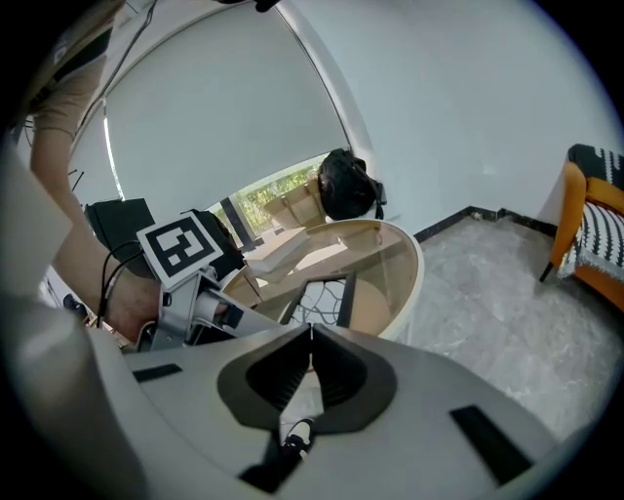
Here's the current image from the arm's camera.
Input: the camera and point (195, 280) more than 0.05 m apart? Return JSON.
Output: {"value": true}
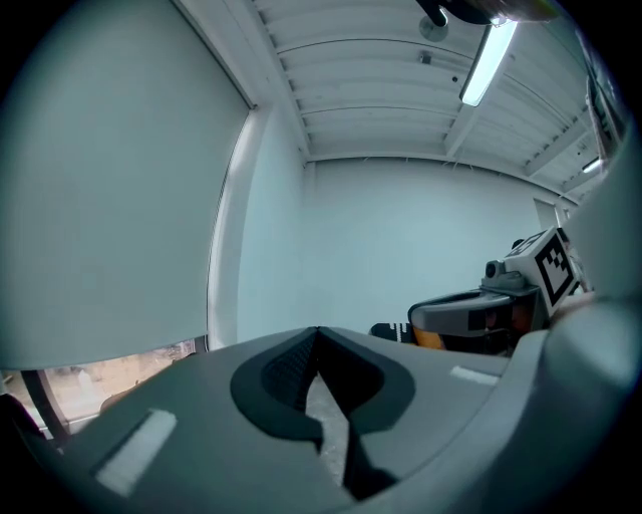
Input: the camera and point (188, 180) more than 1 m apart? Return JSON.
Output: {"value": false}
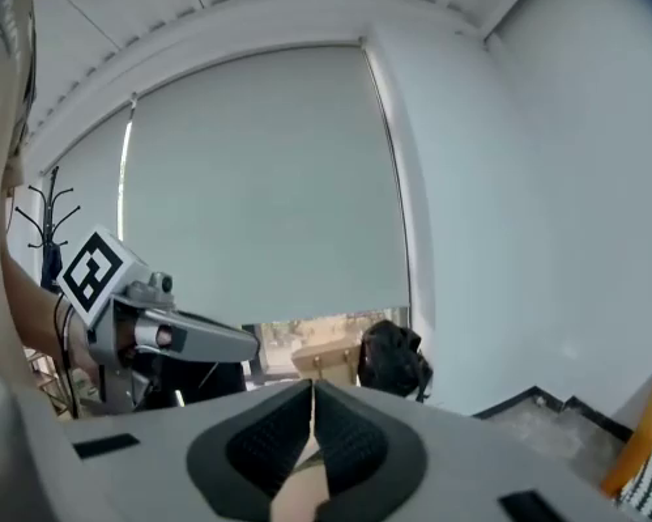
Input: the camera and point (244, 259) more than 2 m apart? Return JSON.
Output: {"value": false}
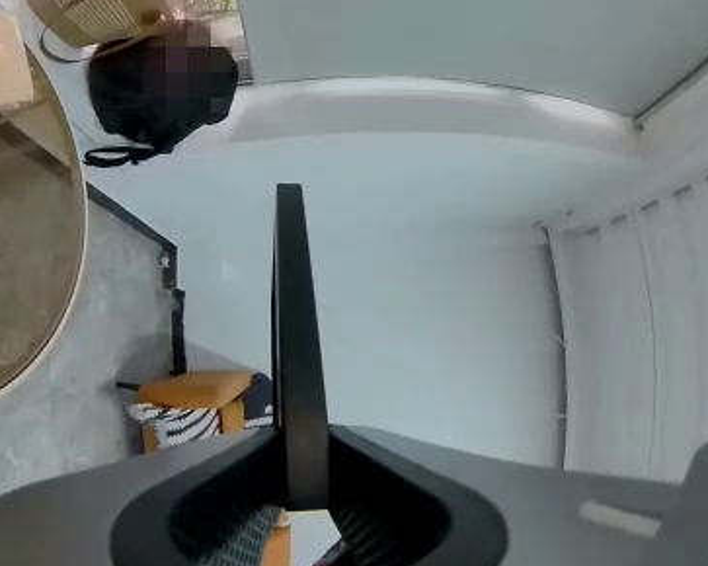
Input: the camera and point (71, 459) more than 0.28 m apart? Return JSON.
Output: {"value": true}
